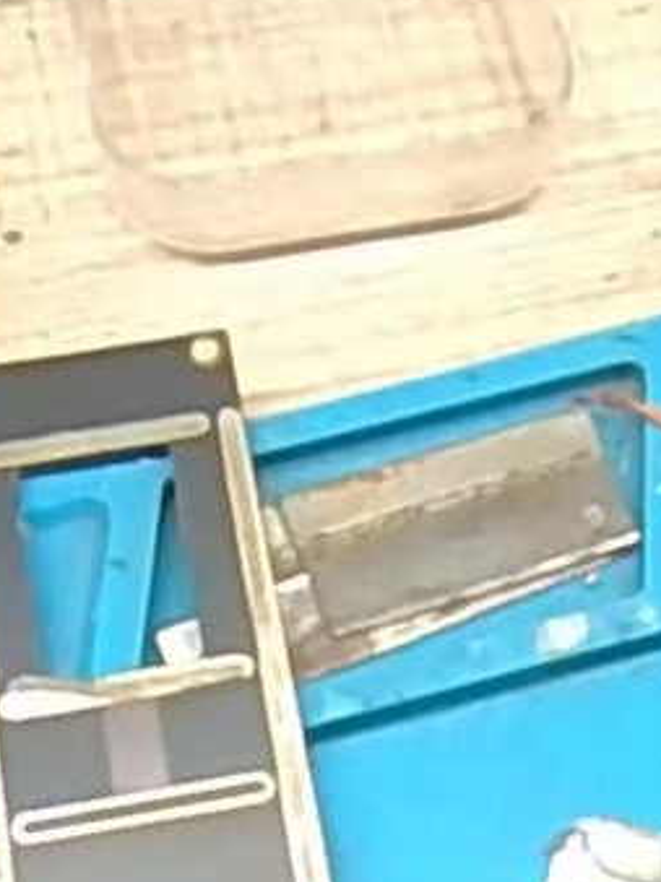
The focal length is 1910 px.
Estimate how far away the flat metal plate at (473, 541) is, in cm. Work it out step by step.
Edge pixels: (275, 593), (621, 477)
Physical size ≈ 4.3 cm
Size in pixels = √((621 − 275)² + (593 − 477)²) = 365 px
Depth = focal length × physical size / size in pixels = 1910 × 4.3 / 365 = 22.5 cm
